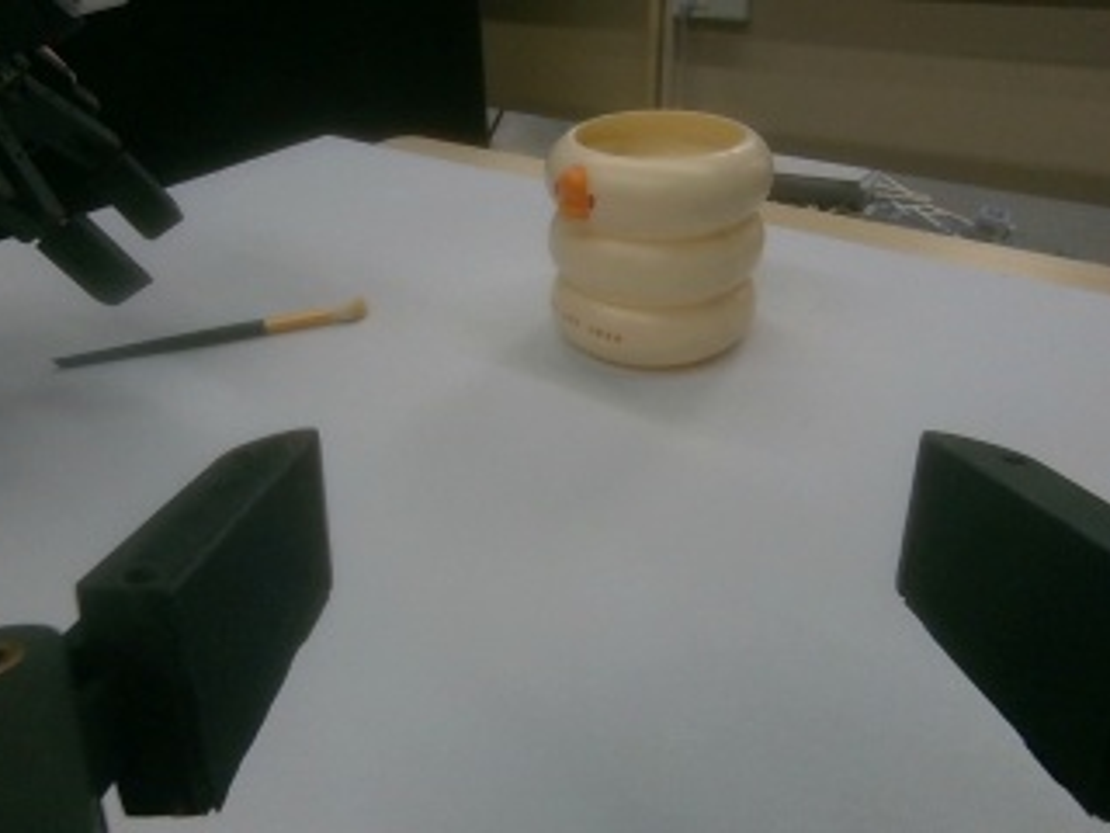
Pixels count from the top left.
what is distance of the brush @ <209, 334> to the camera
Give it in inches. About 16.2 in.
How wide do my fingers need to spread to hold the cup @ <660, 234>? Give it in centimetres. About 9.5 cm.
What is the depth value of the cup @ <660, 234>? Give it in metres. About 0.323 m.
